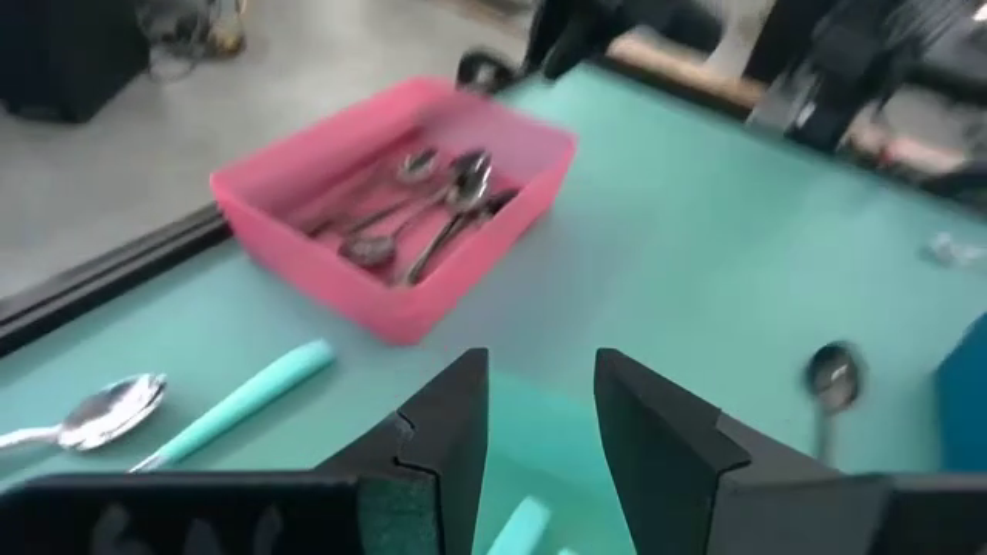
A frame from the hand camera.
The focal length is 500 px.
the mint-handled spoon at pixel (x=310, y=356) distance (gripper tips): 10.2 in
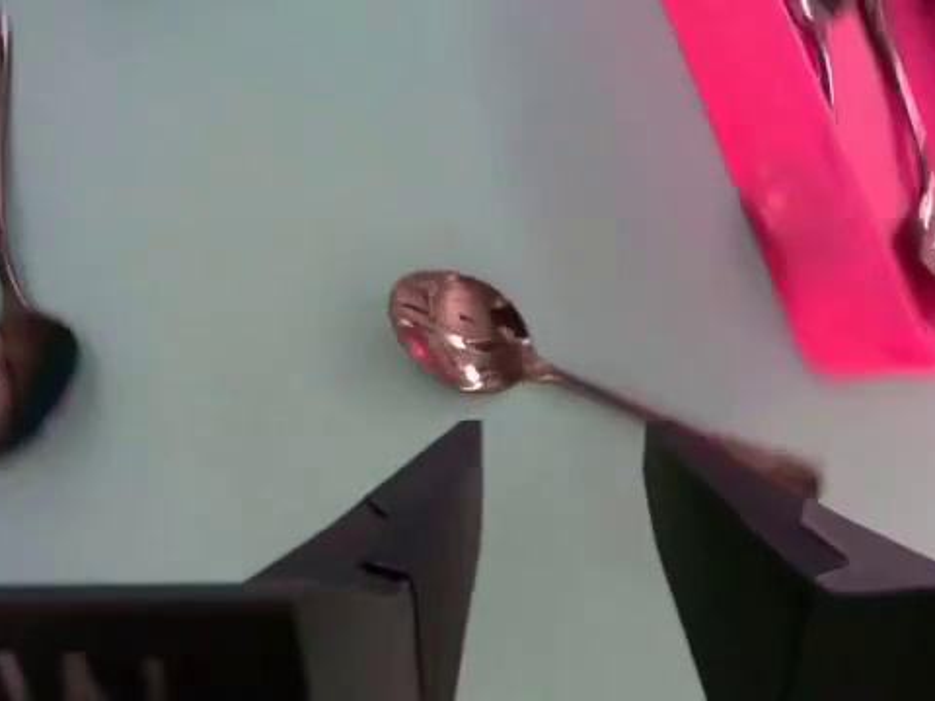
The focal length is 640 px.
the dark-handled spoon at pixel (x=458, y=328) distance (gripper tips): 4.4 in
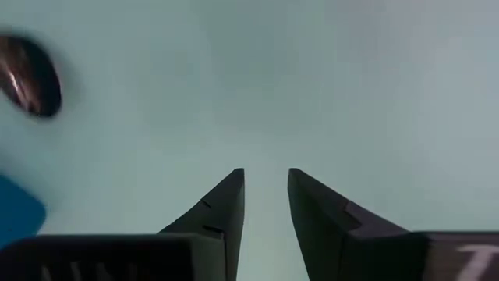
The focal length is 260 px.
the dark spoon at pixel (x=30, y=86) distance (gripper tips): 6.1 in
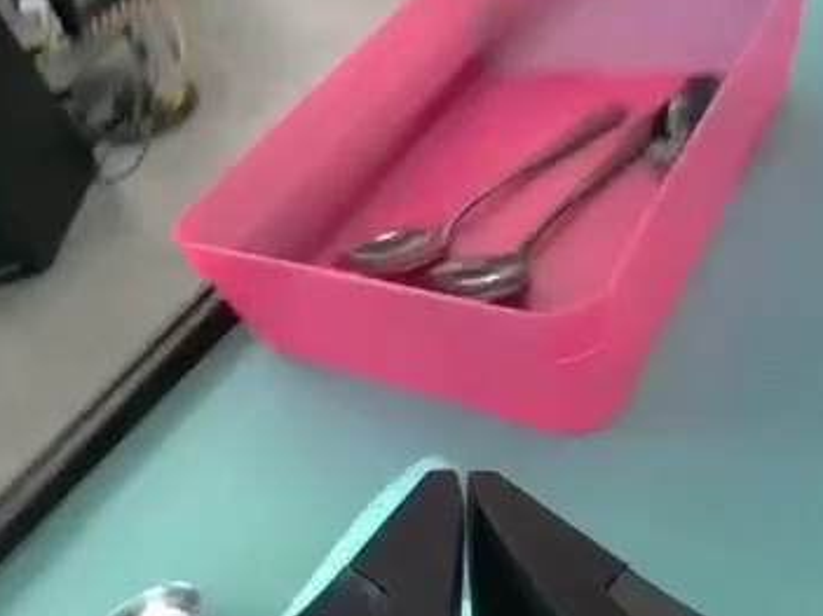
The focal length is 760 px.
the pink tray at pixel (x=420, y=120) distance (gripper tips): 13.8 in
